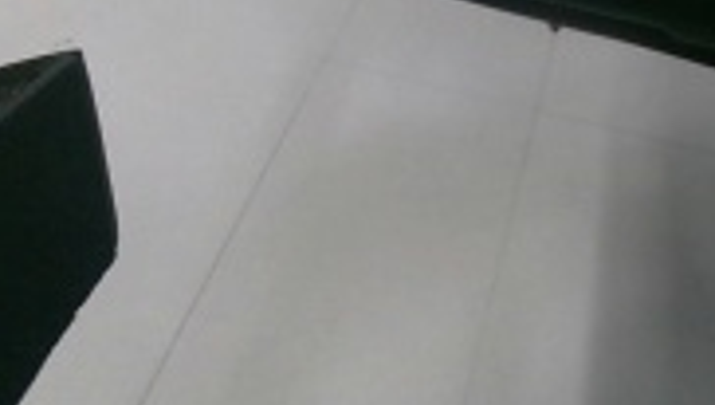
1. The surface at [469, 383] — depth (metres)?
About 0.269 metres
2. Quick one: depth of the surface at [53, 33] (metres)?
About 0.373 metres
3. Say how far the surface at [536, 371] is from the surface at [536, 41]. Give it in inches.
About 6.6 inches
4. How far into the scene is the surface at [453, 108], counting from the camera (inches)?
About 13.8 inches
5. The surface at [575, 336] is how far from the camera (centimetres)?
About 28.0 centimetres
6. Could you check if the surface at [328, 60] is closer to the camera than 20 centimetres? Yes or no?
No
